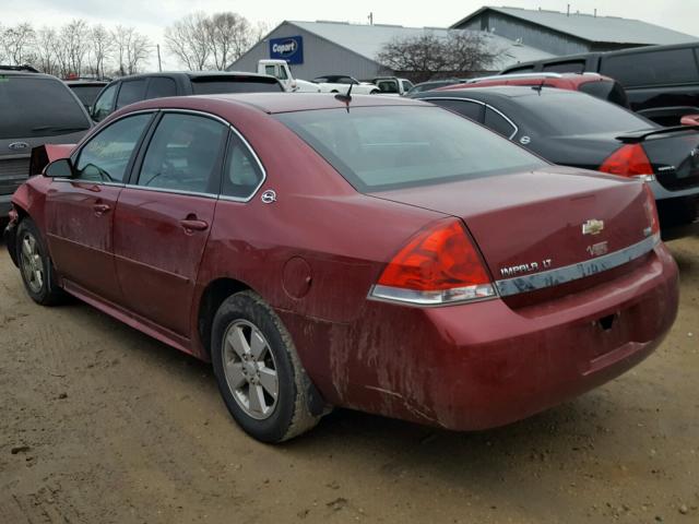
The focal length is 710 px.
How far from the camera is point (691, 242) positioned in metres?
6.75

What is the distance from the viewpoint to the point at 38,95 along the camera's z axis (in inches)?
322

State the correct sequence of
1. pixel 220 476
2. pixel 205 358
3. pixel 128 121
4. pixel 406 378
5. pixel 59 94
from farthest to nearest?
1. pixel 59 94
2. pixel 128 121
3. pixel 205 358
4. pixel 220 476
5. pixel 406 378

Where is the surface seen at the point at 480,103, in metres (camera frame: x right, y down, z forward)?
(1.13, -1.38, 6.13)

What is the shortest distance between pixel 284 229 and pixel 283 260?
13cm

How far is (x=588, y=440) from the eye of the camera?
3211mm

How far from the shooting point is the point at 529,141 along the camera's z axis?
563cm

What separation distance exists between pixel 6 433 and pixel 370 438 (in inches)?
69.9

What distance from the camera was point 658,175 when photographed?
502 centimetres

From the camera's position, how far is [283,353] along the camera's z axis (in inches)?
117

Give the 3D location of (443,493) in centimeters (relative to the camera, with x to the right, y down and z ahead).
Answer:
(38, 93, 283)

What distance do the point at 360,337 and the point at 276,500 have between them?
2.56 ft

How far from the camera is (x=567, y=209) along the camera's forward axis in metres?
2.77

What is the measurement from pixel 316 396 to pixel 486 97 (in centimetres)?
397

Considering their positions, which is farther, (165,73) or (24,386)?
(165,73)

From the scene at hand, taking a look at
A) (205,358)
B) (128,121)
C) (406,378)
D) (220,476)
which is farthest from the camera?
(128,121)

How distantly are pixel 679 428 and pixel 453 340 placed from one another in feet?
5.12

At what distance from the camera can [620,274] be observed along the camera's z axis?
2945 mm

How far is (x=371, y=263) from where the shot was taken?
8.52ft

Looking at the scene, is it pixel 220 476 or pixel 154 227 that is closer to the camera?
pixel 220 476

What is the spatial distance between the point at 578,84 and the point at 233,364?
19.0 feet

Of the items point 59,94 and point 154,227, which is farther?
point 59,94

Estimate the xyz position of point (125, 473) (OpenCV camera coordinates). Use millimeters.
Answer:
(-967, 911, 3045)
